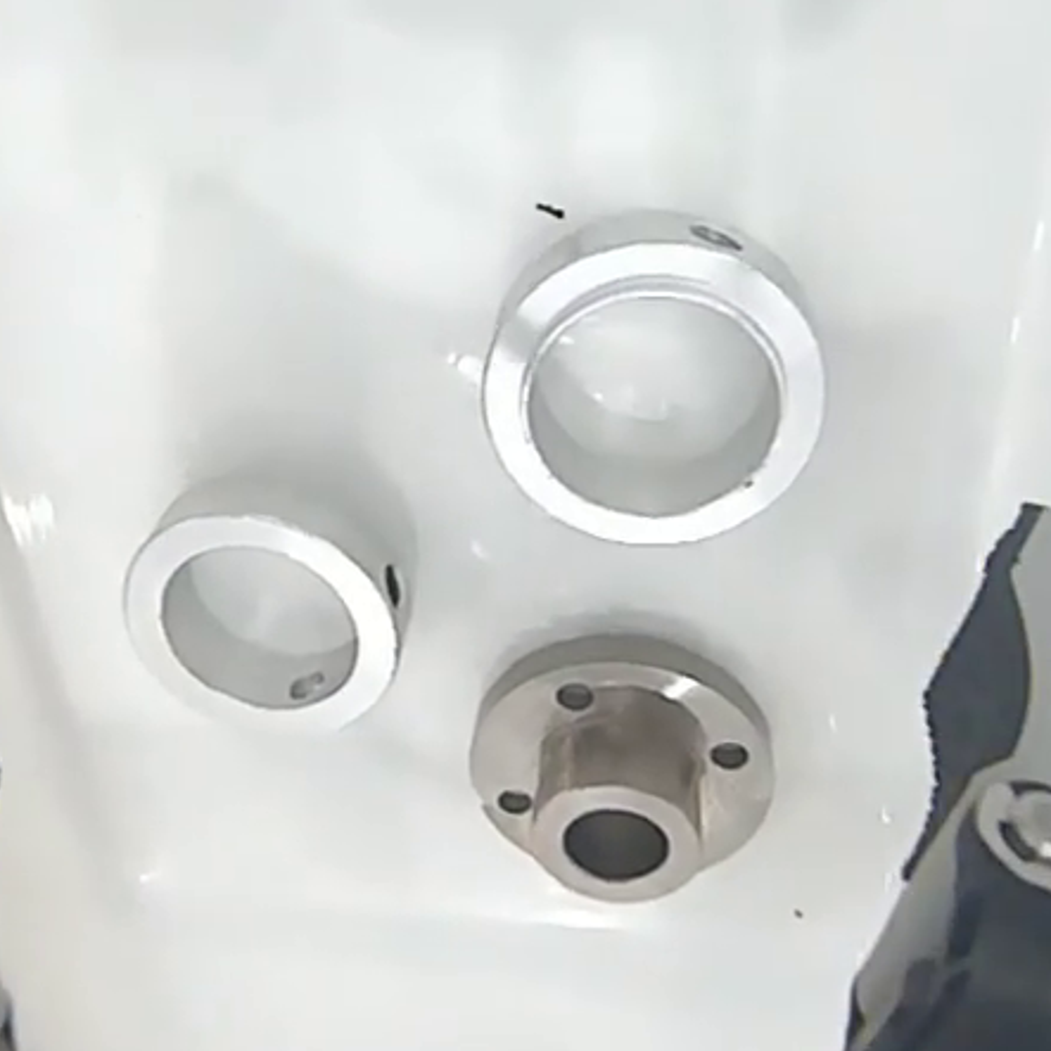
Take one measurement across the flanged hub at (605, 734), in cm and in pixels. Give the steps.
True size ≈ 4.7 cm
Edge pixels: (551, 647), (693, 877)
Size in pixels = √((693 − 551)² + (877 − 647)²) = 270 px
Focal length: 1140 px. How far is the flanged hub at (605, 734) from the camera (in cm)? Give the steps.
Distance = focal length × true size ÷ size in pixels = 1140 × 4.7 ÷ 270 = 19.8 cm
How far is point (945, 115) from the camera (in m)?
0.154
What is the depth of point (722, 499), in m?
0.176
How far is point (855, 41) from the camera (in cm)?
15.1
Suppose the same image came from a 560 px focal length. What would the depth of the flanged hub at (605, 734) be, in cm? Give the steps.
Distance = focal length × true size ÷ size in pixels = 560 × 4.7 ÷ 270 = 9.7 cm
